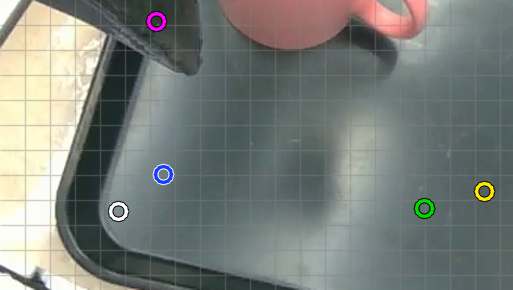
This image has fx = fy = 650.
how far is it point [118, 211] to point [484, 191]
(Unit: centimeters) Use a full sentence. As the crow flies, point [118, 211] to point [484, 191] is 19.3 cm.
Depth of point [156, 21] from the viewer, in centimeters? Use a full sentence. The distance from the camera to point [156, 21] comes out to 12.0 cm.
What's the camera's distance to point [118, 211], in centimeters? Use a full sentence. The distance from the camera to point [118, 211] is 34.0 cm.
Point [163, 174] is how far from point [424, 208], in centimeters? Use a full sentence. The Euclidean distance from point [424, 208] to point [163, 174] measures 13.8 cm.
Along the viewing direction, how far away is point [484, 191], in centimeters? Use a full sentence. By my estimate, point [484, 191] is 34.3 cm from the camera.
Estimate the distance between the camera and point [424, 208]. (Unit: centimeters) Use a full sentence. The image puts point [424, 208] at a depth of 34.1 cm.
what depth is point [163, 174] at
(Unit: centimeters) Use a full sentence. The range from the camera to point [163, 174] is 34.3 cm.
